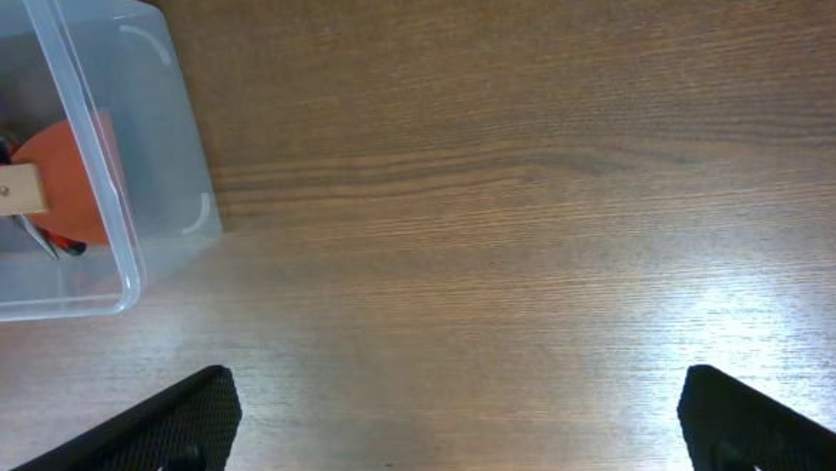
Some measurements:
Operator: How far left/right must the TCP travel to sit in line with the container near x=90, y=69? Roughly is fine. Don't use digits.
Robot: left: nineteen centimetres
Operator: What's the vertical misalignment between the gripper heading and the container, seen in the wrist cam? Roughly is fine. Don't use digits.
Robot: up: four centimetres
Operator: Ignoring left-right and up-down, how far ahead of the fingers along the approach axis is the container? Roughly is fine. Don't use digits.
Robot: seventeen centimetres
